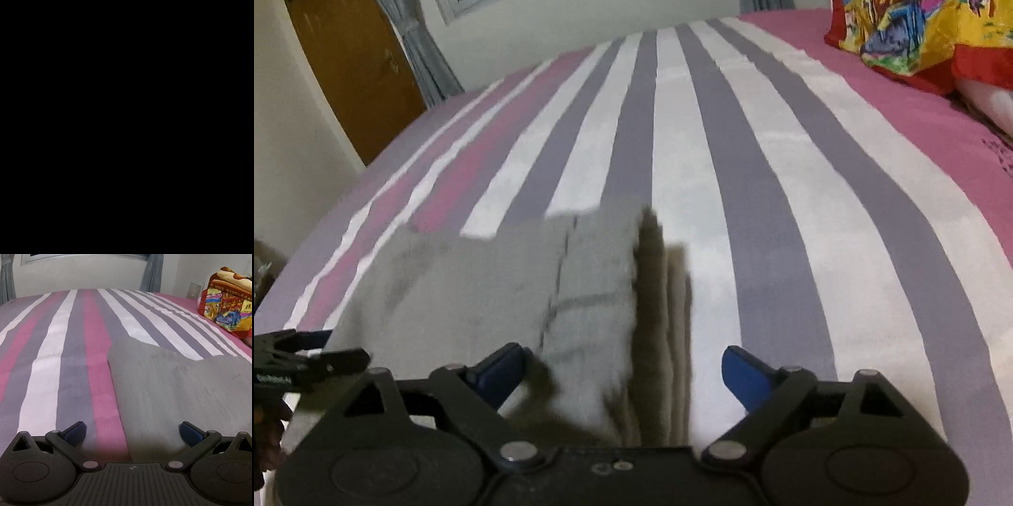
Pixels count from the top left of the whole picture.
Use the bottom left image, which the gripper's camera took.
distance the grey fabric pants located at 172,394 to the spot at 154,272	184.1 centimeters
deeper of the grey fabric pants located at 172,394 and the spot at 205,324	the spot at 205,324
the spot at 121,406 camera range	17.6 centimeters
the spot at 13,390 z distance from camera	17.3 centimeters
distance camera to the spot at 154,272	140.4 centimeters
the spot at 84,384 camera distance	19.9 centimeters
